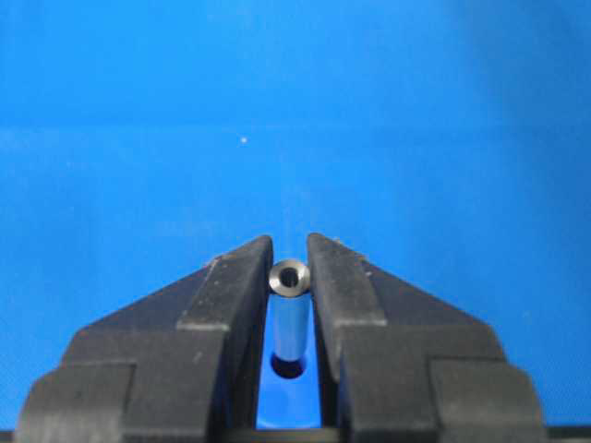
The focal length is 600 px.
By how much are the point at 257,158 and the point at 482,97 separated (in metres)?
0.14

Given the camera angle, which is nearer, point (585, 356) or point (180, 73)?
point (585, 356)

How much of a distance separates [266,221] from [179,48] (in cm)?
12.9

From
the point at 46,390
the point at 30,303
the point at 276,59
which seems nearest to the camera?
the point at 46,390

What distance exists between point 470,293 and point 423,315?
20.8cm

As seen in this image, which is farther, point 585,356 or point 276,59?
point 276,59

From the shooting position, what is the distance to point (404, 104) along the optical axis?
347 mm

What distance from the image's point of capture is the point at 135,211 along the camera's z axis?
295 millimetres

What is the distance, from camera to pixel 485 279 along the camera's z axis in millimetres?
292

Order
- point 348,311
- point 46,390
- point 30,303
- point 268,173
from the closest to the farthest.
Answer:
point 46,390
point 348,311
point 30,303
point 268,173

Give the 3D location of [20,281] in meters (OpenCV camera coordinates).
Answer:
(-0.122, 0.023, 0.271)

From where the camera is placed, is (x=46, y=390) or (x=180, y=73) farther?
(x=180, y=73)

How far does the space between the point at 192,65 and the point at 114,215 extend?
4.25 inches

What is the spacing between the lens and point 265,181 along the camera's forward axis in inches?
12.23

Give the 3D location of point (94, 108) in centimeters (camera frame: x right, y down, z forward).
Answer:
(-10.7, -6.6, 32.6)

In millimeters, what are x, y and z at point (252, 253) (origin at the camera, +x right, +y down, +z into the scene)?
(-9, 5, 134)

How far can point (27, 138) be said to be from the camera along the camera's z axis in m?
0.31

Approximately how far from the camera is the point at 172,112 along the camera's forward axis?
0.33 m

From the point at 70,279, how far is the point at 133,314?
0.646 ft

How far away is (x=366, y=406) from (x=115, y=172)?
25.9 centimetres

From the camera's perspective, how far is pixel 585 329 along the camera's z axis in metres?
0.28

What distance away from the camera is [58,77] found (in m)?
0.34

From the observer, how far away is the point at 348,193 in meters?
0.31
